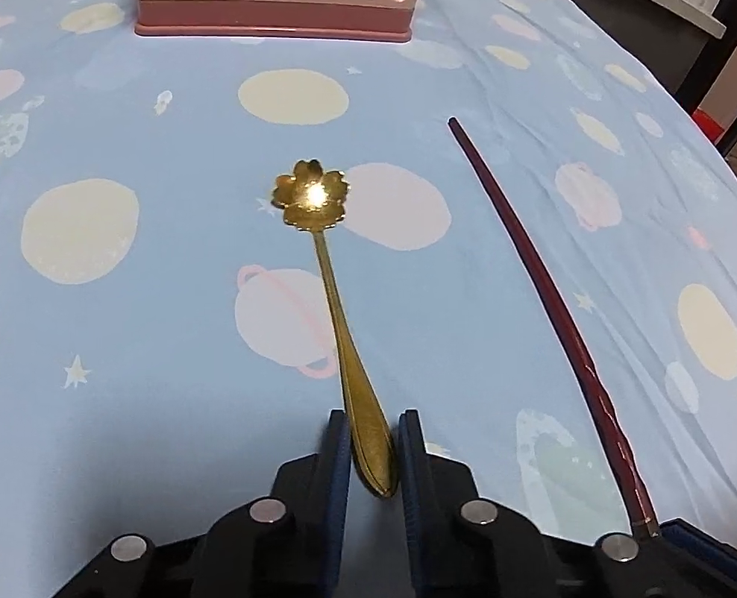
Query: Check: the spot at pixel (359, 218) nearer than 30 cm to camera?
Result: yes
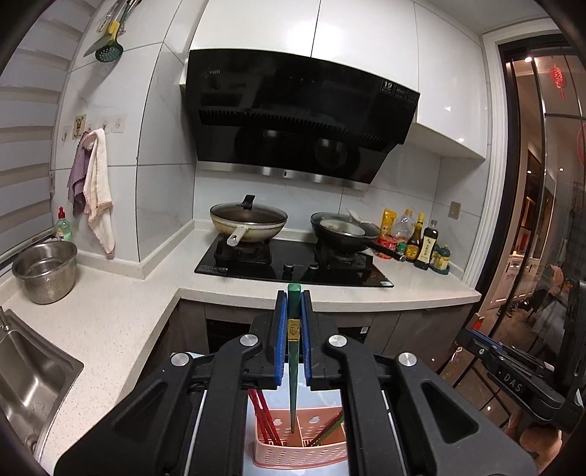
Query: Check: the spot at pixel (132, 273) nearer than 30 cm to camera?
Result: no
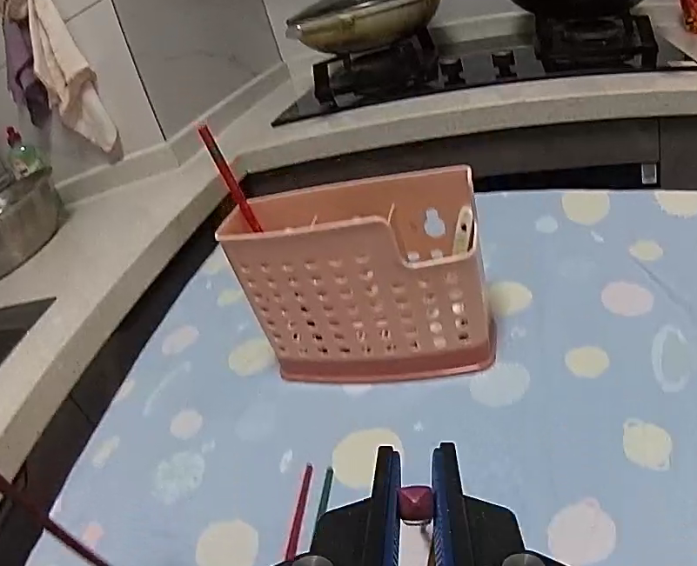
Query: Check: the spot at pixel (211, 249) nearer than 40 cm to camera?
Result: no
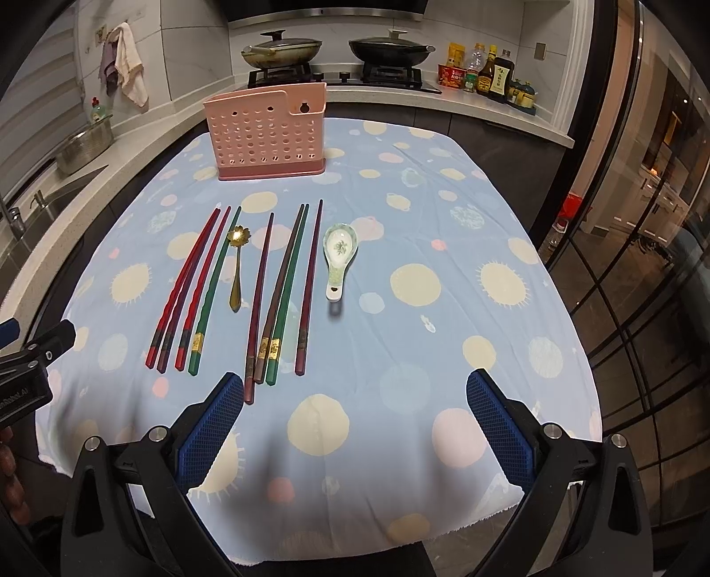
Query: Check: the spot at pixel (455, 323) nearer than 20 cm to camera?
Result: no
